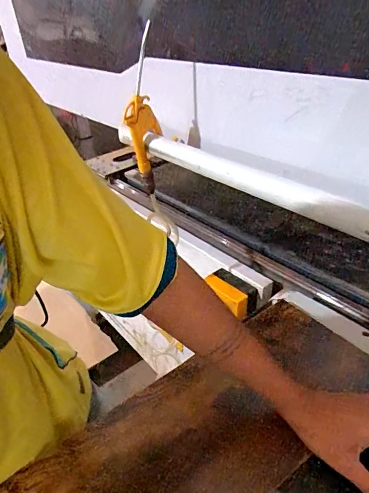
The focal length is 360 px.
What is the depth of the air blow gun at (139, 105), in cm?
61.3
